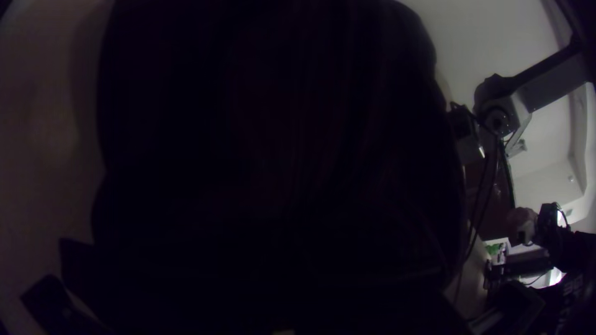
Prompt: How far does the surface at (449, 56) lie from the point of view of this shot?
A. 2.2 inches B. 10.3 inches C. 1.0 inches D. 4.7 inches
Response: B. 10.3 inches

